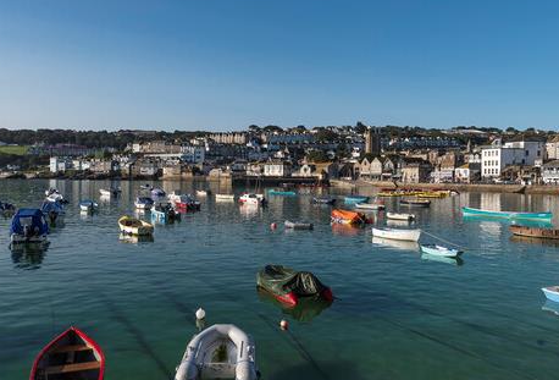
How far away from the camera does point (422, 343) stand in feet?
46.2

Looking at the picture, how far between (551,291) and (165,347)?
47.9 ft

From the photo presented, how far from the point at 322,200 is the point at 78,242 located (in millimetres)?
43053

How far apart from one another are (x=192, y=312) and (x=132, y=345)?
334 cm

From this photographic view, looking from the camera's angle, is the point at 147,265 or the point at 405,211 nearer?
the point at 147,265

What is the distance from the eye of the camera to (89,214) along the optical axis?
5119 centimetres

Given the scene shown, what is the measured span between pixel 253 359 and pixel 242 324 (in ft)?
13.8

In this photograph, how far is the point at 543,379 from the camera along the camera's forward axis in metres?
12.0

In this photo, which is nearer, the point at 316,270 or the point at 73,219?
the point at 316,270

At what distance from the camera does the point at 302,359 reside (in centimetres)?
1290

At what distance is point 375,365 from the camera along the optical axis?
12.5m

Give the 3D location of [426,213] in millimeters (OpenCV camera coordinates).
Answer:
(17359, 2749, 57065)

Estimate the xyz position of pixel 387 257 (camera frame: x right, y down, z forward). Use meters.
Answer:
(6.30, 3.92, 28.24)

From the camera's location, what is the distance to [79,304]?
58.0ft

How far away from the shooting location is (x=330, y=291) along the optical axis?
1866cm

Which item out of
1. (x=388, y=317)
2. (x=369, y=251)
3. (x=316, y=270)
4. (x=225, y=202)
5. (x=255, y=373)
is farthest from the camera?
(x=225, y=202)

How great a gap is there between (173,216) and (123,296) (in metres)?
27.2

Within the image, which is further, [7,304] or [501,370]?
[7,304]

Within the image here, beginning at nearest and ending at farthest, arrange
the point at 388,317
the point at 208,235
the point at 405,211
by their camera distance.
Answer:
the point at 388,317 → the point at 208,235 → the point at 405,211

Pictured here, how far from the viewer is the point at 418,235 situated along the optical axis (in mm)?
33054

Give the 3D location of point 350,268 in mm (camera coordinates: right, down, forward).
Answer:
(3701, 4055, 25089)

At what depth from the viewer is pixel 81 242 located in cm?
3258

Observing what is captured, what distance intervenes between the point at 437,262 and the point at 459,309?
9.42 metres
